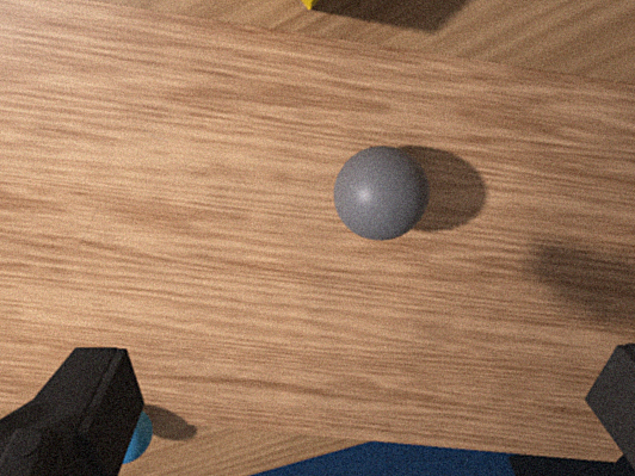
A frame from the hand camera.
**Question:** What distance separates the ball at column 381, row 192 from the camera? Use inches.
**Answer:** ~7.0 in

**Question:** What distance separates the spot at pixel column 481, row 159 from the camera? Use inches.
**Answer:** ~8.6 in

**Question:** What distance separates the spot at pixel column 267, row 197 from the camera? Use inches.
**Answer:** ~8.9 in

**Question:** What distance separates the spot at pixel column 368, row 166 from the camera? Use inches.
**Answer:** ~7.2 in

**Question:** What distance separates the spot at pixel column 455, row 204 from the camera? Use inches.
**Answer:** ~9.1 in

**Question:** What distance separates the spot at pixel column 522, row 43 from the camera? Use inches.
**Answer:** ~7.7 in

